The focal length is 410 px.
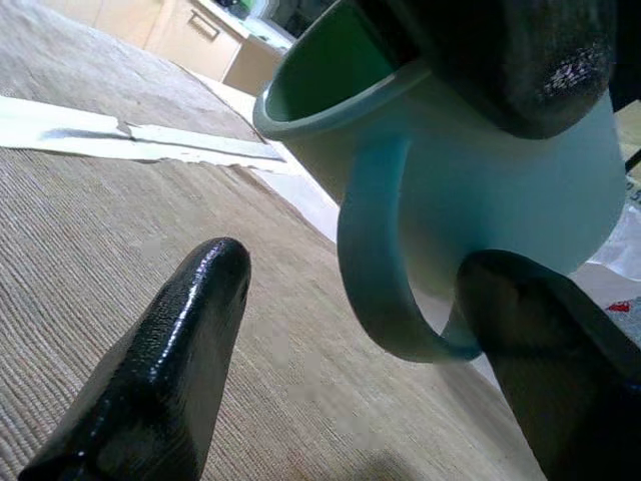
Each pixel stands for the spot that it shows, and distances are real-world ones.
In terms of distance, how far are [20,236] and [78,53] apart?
215mm

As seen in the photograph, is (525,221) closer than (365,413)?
Yes

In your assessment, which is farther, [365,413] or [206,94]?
[206,94]

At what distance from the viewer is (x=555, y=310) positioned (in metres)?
0.067

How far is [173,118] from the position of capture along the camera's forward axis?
300 mm

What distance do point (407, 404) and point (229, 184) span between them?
0.168 metres

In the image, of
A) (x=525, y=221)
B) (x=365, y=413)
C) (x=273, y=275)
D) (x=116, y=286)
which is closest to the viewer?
(x=525, y=221)

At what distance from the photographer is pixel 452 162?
81 millimetres

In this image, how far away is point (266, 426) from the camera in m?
0.124

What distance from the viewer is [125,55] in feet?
1.148

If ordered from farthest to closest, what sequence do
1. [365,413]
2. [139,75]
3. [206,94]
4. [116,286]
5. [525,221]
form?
[206,94]
[139,75]
[365,413]
[116,286]
[525,221]

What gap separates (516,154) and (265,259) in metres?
0.146

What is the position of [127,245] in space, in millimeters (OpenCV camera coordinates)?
(-72, 5, 153)

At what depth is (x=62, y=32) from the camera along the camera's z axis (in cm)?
29.6

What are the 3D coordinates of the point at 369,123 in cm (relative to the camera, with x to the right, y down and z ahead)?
(0.9, -2.0, 7.4)

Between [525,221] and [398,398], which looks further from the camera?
[398,398]

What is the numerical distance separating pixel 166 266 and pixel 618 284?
0.257 m

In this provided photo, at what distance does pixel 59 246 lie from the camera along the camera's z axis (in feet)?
0.437

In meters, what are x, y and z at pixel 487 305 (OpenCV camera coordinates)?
(0.036, 0.016, 0.086)

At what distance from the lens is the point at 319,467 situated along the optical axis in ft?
0.405

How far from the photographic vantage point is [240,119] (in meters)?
0.415

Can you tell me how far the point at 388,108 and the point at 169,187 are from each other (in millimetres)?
166

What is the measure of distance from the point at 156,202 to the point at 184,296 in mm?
135
